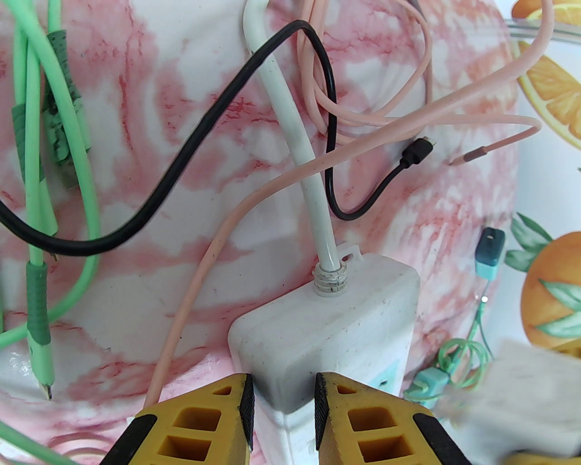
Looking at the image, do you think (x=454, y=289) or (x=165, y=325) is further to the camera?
(x=454, y=289)

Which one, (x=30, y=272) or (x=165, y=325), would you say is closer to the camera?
(x=30, y=272)

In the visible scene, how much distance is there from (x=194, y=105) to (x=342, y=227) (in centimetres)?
7.7

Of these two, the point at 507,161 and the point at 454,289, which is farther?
the point at 507,161

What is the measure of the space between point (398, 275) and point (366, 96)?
75 mm

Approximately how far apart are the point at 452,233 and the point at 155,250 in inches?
8.27

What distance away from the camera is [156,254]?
0.081 metres

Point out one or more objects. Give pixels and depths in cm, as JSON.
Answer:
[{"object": "strip", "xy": [326, 317], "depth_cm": 9.4}]

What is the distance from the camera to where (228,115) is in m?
0.084

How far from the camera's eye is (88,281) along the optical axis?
68mm

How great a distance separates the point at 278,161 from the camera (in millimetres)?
98

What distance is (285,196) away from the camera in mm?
104

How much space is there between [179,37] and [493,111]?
31.9 centimetres

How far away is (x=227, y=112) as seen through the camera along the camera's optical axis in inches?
3.28

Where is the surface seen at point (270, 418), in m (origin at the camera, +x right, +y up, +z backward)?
(-0.004, -0.062, -0.089)

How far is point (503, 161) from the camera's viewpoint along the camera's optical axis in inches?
11.64

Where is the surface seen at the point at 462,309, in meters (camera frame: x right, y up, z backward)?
(0.202, -0.085, -0.289)

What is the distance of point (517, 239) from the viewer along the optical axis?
1.485ft
